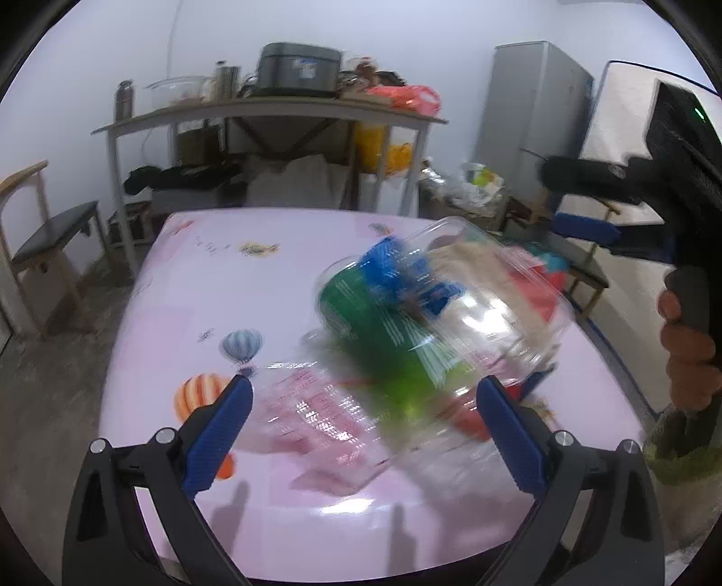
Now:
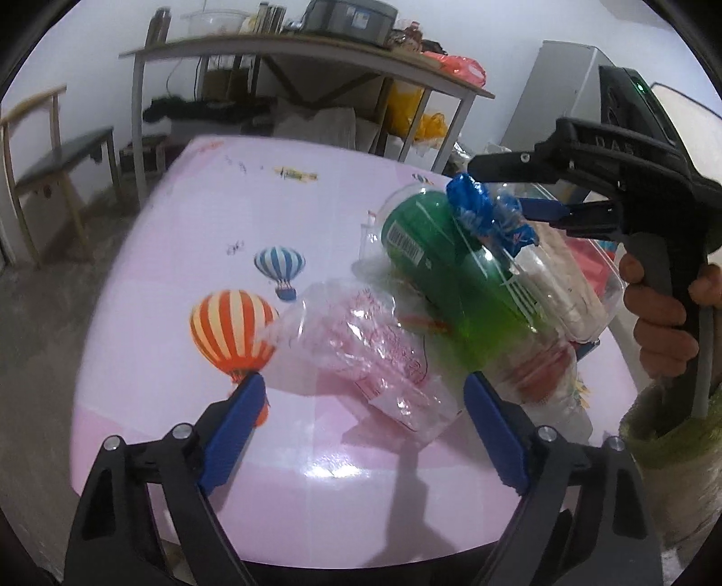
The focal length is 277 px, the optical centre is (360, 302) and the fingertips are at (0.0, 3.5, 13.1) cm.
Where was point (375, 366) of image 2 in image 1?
[310, 429]
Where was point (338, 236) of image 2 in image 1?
[293, 307]
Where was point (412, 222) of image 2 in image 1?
[338, 299]
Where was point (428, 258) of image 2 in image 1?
[355, 330]
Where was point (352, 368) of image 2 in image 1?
[290, 432]
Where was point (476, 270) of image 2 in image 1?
[385, 339]
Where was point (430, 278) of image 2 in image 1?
[357, 347]
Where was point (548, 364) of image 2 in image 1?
[463, 412]
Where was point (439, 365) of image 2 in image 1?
[369, 420]
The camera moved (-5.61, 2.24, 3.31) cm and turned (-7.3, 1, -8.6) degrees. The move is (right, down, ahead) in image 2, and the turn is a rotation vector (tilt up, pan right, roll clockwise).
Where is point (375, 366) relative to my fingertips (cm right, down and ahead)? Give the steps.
In image 1: (310, 429)
Lens distortion: too large to triangulate
Estimated depth ≈ 14.3 cm
Right of the camera = (x - centre x) · depth / focal length = (375 - 360) · 14.3 / 277 = 0.8 cm
Down from the camera = (y - centre y) · depth / focal length = (366 - 302) · 14.3 / 277 = 3.3 cm
Offset = (right, down, depth) - fingertips = (0.8, 3.3, 14.3) - (0.0, 3.5, 13.1) = (0.8, -0.2, 1.2) cm
If I closed now, would that point be between the fingertips? maybe
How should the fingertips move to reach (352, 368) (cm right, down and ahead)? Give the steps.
In image 1: (290, 432)
Lens distortion: too large to triangulate
Estimated depth ≈ 14.2 cm
Right of the camera = (x - centre x) · depth / focal length = (352 - 360) · 14.2 / 277 = -0.4 cm
Down from the camera = (y - centre y) · depth / focal length = (368 - 302) · 14.2 / 277 = 3.4 cm
Offset = (right, down, depth) - fingertips = (-0.4, 3.4, 14.2) - (0.0, 3.5, 13.1) = (-0.4, -0.1, 1.1) cm
If I closed now, would that point be between the fingertips? maybe
